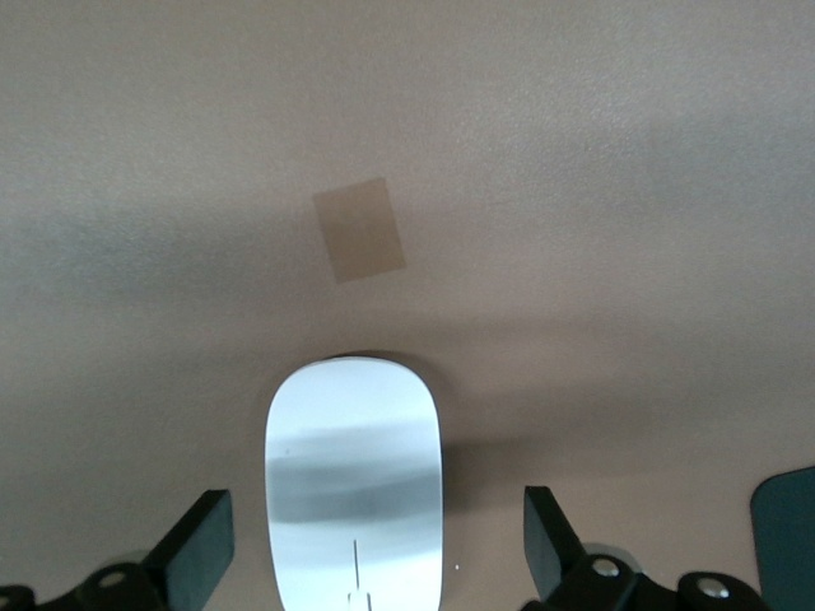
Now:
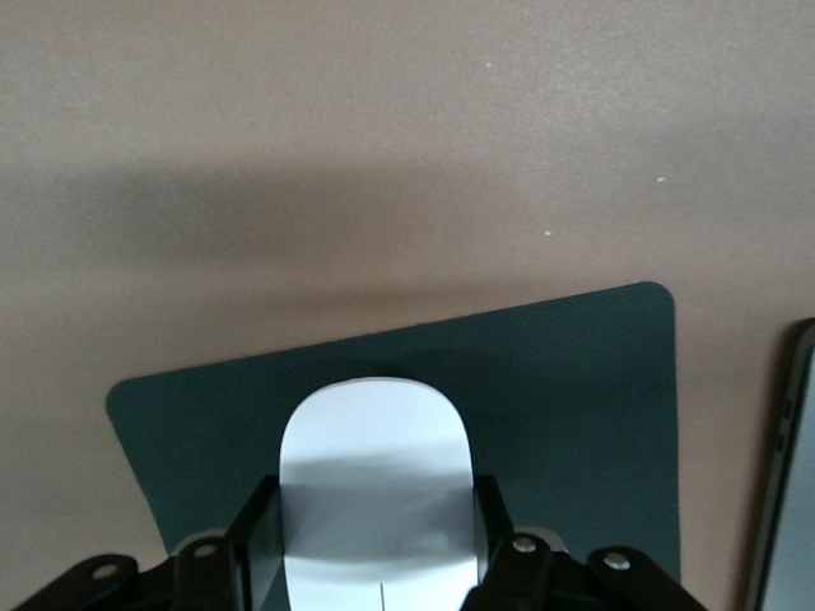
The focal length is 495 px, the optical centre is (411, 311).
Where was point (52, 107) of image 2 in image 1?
[770, 236]
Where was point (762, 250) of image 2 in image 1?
out of view
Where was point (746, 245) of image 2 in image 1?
out of view
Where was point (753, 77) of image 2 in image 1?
out of view
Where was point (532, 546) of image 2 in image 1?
on the gripper
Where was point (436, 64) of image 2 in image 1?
out of view
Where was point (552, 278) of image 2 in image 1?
out of view
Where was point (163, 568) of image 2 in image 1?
on the gripper
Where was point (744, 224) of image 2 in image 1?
out of view
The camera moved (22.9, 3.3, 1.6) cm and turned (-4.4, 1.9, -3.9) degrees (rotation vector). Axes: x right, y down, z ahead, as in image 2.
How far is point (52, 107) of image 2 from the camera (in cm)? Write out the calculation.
Match in image 1: (770, 236)
Lens distortion: small
Corrected for the turn = (770, 236) rotated by (4.4, -1.9, 3.9) degrees = (755, 223)
Shift in x = 755 − 52 = 703 px
Pixels from centre = 755 − 411 = 344 px
Depth = (focal length × move right − pixels from centre × move ahead) / shift = (495 × 22.9 − 344 × 1.6) / 703 = (11335.5 − 550.4) / 703 = 10785.1 / 703 = 15.3 cm
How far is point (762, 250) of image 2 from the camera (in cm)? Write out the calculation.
Match in image 1: out of view, so can't triangulate
Depth by eye ≈ 17.2 cm
